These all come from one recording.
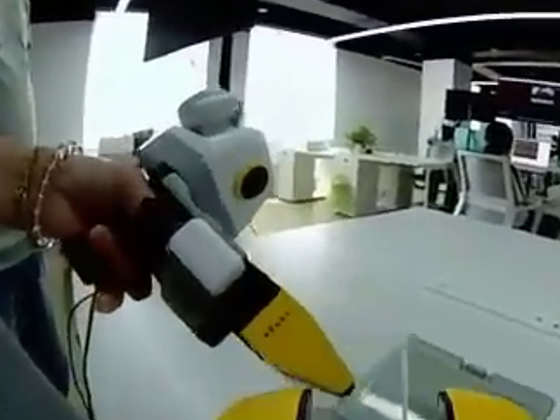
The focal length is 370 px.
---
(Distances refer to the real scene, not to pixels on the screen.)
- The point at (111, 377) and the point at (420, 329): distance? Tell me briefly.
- Estimated: 43.2 cm.
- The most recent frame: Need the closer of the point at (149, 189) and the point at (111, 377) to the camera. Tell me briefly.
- The point at (149, 189), by the look of it.
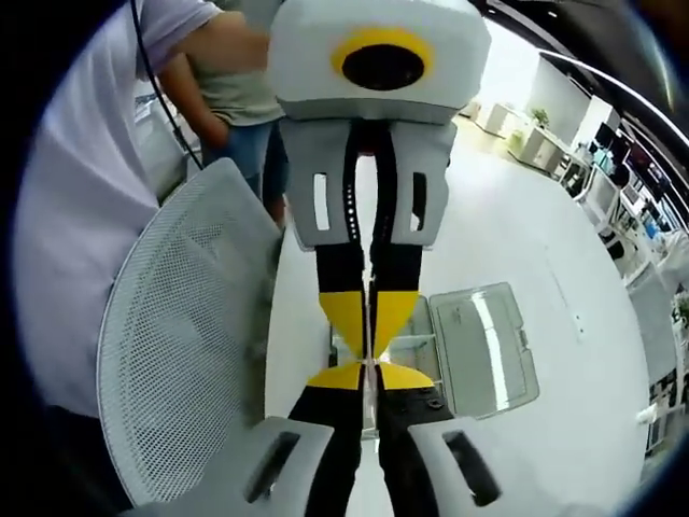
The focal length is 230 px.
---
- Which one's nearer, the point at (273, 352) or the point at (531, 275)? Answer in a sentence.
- The point at (273, 352) is closer to the camera.
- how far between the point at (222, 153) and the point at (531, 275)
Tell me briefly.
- Approximately 77.5 cm.
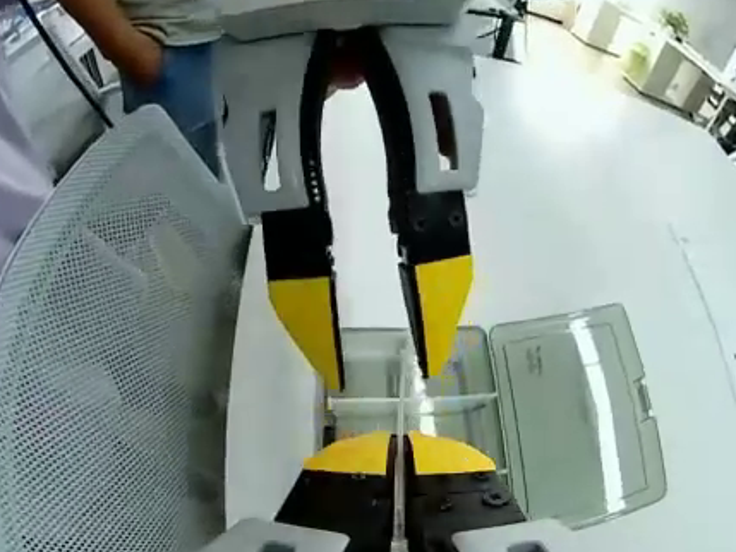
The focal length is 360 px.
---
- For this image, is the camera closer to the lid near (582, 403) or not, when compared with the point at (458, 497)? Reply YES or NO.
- NO.
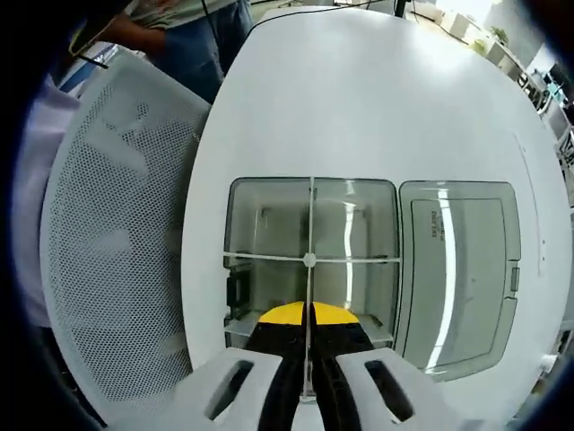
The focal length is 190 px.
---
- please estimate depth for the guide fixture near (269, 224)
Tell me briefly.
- Estimated at 16.3 cm.
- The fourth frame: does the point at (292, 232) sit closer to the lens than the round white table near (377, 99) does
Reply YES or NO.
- YES.
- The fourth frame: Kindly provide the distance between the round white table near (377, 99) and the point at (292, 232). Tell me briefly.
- 19.0 cm or so.
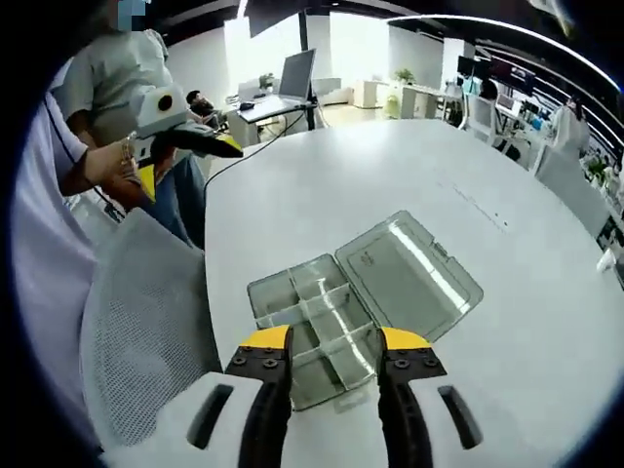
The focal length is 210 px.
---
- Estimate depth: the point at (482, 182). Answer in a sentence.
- That's 46.9 cm.
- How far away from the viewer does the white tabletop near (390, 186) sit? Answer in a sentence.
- I'd estimate 44.5 cm.
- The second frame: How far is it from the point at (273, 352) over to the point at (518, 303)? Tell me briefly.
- Around 39.9 cm.
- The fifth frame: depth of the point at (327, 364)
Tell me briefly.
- 20.7 cm.
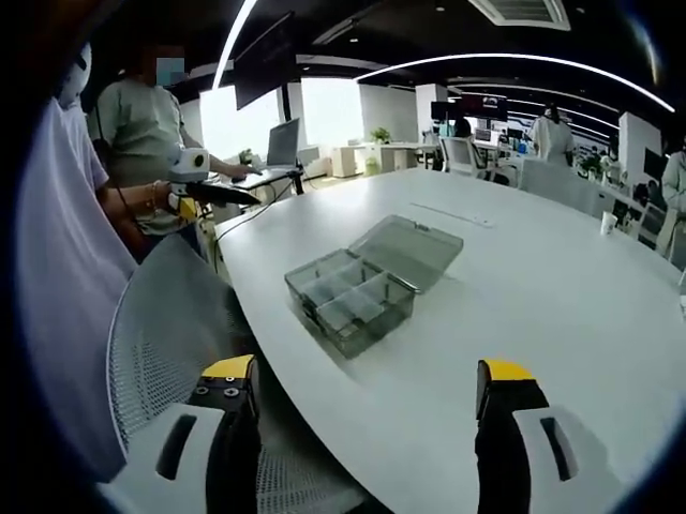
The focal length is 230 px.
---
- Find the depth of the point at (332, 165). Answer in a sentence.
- It's roughly 470.7 cm from the lens.
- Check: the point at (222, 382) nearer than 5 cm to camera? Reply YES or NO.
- NO.
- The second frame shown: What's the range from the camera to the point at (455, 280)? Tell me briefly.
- 34.4 cm or so.
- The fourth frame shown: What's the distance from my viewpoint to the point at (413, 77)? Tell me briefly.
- About 19.4 cm.
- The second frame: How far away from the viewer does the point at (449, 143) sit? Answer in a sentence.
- It's roughly 9.2 cm from the lens.
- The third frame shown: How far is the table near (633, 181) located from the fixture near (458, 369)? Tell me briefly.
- Close to 47.2 cm.
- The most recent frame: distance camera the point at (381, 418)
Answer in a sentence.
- Its depth is about 18.2 cm.
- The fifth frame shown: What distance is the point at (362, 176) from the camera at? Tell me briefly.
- About 47.8 cm from the camera.
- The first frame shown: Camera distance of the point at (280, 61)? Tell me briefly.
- Looks like 496.7 cm.
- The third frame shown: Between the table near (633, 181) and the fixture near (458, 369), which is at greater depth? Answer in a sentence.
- The table is farther.
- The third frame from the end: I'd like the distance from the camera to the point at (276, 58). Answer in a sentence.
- I'd estimate 21.5 cm.
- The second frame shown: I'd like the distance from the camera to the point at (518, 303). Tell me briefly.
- Looks like 33.1 cm.
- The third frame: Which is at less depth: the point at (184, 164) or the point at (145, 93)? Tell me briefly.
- Should be the point at (184, 164).
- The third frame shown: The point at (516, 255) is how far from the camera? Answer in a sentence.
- It's 35.3 cm away.
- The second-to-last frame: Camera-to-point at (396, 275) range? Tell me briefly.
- Around 23.4 cm.
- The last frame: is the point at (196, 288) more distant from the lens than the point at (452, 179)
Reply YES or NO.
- NO.
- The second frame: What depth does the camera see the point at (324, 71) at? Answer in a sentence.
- The depth is 6.0 cm.
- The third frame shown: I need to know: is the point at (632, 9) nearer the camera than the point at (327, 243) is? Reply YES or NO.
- NO.
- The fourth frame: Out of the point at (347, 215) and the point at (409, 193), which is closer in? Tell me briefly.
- The point at (409, 193), I think.
